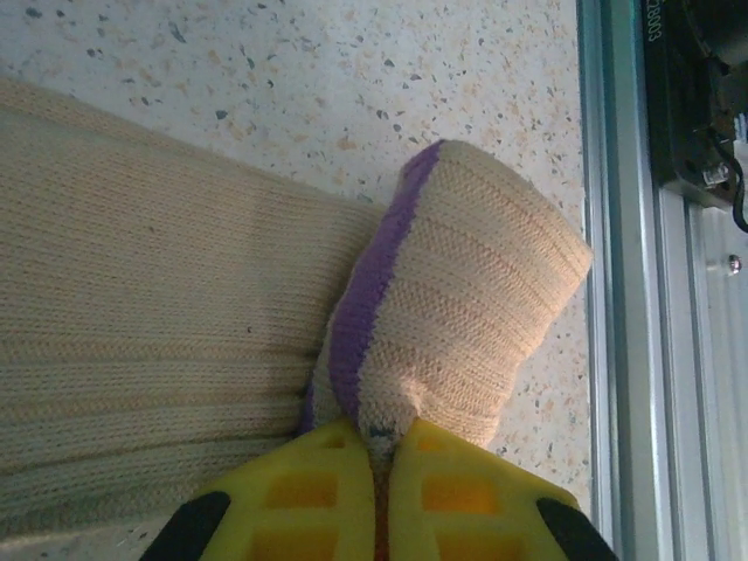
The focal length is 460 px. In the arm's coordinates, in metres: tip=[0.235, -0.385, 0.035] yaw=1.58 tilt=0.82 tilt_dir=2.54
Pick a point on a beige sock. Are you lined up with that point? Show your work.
Beige sock: pixel (468, 293)
Spot straight below the gripper: (325, 429)
Gap right in the image ≈ 0.006 m
Gap up in the image ≈ 0.030 m
Image right, in the arm's axes = (cos(yaw), sin(yaw)) = (cos(1.58), sin(1.58)) = (-0.009, 1.000)
Image up, in the arm's axes = (-sin(yaw), cos(yaw)) = (-1.000, -0.009)
Move = gap right × image right + gap up × image up = 0.006 × (-0.009, 1.000) + 0.030 × (-1.000, -0.009) = (-0.030, 0.006) m
New position = tip + move = (0.235, -0.385) + (-0.030, 0.006) = (0.205, -0.379) m
Distance to move = √((-0.030)² + 0.006²) = 0.031 m
Lined up (within 0.02 m)? 0.031 ≥ 0.02, so no
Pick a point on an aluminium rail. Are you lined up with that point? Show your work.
Aluminium rail: pixel (620, 293)
Spot straight below the gripper: (325, 429)
Gap right in the image ≈ 0.147 m
Gap up in the image ≈ 0.048 m
Image right, in the arm's axes = (cos(yaw), sin(yaw)) = (cos(1.58), sin(1.58)) = (-0.009, 1.000)
Image up, in the arm's axes = (-sin(yaw), cos(yaw)) = (-1.000, -0.009)
Move = gap right × image right + gap up × image up = 0.147 × (-0.009, 1.000) + 0.048 × (-1.000, -0.009) = (-0.049, 0.147) m
New position = tip + move = (0.235, -0.385) + (-0.049, 0.147) = (0.186, -0.238) m
Distance to move = √((-0.049)² + 0.147²) = 0.155 m
Lined up (within 0.02 m)? 0.155 ≥ 0.02, so no
